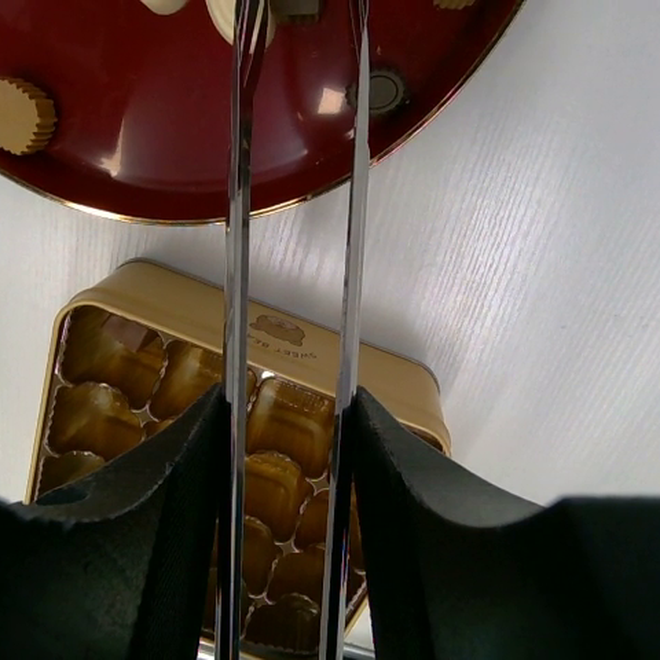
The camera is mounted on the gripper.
Query: If the frame stays fixed, which way must the picture move to put the red plate at pixel (135,79) in the centre, right or left?
Result: right
Query: With col = int(2 * x / width), which index would the gold gridded tin at pixel (135,354) get, column 1 or column 0?
Result: column 0
Query: If the goal is to get the gold gridded tin at pixel (135,354) farther from the photo's vertical midline, should I tap its right or left side?
Result: right
